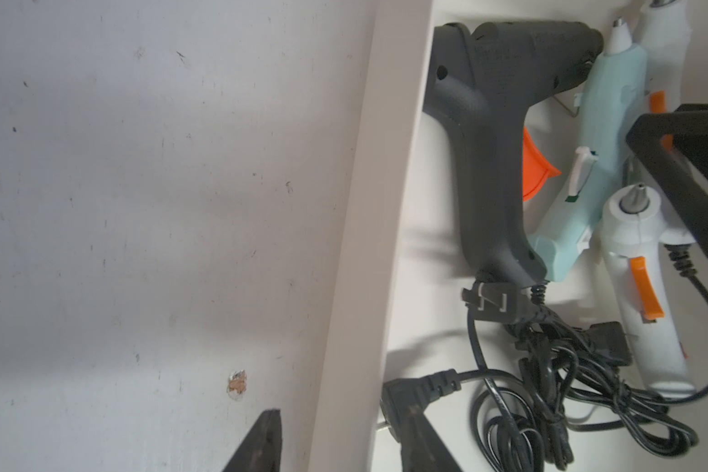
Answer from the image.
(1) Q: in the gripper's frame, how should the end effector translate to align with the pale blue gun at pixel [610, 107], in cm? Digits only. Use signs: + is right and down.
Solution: 17.6, -6.9
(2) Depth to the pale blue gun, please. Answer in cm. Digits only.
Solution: 18.0
